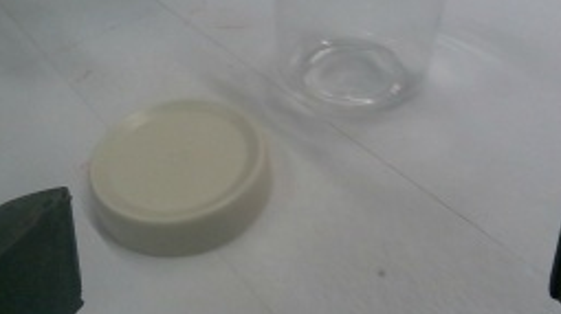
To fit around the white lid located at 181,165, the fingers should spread 7.6 cm.
